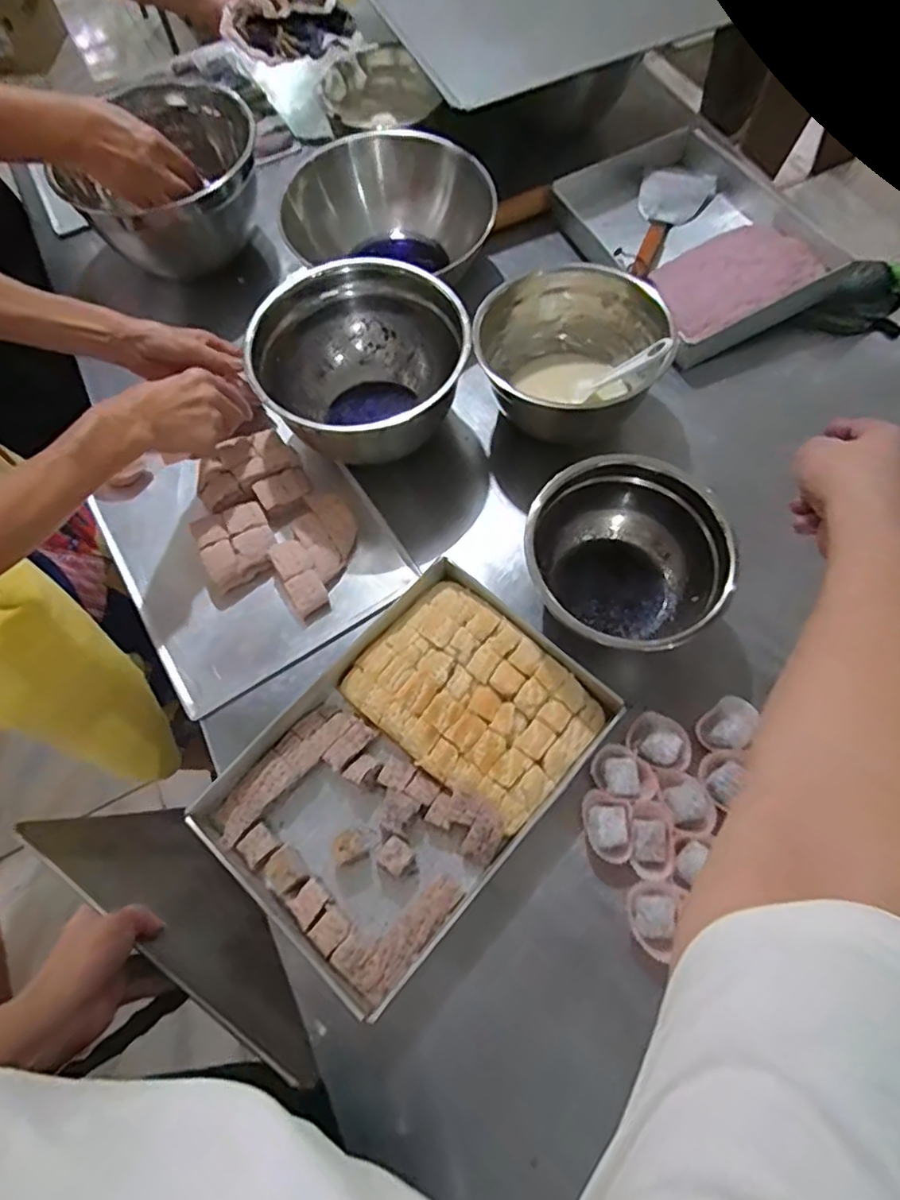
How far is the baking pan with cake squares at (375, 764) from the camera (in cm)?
53.7
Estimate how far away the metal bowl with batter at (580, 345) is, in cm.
64.9
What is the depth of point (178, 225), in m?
0.698
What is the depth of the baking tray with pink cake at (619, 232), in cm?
76.1
